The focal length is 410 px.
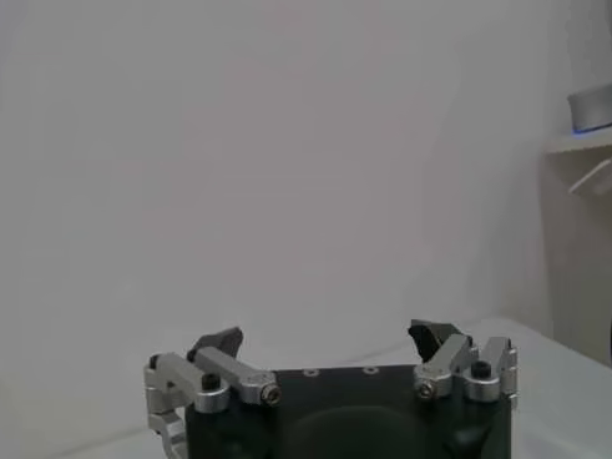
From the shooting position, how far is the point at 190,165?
500mm

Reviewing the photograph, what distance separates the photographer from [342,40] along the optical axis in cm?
49.7

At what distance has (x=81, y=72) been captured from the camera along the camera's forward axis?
473 mm

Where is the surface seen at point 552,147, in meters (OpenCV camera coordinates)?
(0.316, -0.104, 0.524)

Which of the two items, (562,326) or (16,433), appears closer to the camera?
(16,433)

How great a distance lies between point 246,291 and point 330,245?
0.124m

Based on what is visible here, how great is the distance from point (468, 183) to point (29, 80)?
1.789ft

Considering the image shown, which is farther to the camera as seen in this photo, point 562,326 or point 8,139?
point 562,326

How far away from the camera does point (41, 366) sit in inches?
20.19

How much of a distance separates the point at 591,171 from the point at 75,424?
2.351ft

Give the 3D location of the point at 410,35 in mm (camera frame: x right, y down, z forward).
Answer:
(128, -237, 505)

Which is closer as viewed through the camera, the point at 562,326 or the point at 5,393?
the point at 5,393

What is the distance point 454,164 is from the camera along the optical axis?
534 millimetres

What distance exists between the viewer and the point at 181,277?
1.696 feet

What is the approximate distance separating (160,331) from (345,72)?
1.305 ft

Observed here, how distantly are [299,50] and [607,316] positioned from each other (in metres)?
0.561

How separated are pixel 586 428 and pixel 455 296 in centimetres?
25.3

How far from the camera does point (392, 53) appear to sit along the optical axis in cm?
50.6

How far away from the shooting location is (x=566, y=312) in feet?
1.898

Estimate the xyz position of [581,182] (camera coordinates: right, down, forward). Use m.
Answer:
(0.341, -0.058, 0.506)

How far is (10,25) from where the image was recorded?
462 millimetres
